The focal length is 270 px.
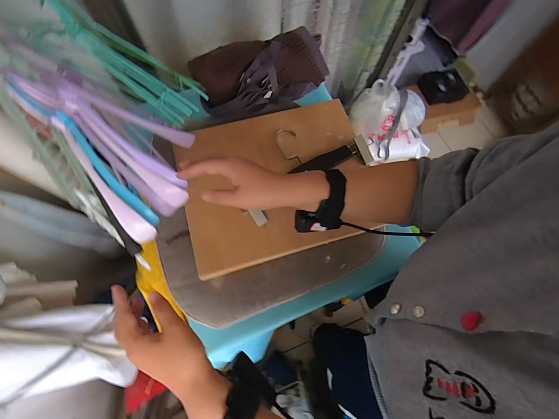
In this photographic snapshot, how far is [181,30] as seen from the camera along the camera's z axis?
719 mm

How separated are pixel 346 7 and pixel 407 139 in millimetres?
571

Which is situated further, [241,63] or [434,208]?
[241,63]

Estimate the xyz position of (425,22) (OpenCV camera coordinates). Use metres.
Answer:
(0.642, -0.828, 1.206)

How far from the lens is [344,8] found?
2.962 ft

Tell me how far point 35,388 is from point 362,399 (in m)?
1.07

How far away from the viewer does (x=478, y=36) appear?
1.55 meters

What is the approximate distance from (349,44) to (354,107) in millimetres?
309

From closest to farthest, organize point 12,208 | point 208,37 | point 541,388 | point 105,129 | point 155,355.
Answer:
point 541,388 → point 155,355 → point 105,129 → point 12,208 → point 208,37

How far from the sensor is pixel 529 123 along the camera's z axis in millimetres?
1524

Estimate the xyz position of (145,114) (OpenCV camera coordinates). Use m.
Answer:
(-0.260, -0.183, 0.497)

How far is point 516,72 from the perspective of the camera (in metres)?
1.44

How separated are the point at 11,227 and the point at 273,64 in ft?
2.46

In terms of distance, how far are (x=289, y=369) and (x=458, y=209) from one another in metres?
1.03

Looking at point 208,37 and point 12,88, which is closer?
point 12,88

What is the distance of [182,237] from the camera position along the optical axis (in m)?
0.51

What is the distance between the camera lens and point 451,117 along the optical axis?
152.6cm

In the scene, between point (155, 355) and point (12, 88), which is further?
point (12, 88)

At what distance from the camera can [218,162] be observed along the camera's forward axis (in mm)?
353

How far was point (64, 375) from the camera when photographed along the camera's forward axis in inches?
19.20

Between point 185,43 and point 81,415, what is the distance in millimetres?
1035

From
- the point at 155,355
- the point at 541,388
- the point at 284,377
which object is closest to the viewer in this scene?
the point at 541,388

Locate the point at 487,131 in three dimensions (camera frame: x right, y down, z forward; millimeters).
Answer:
(1161, -436, 1552)
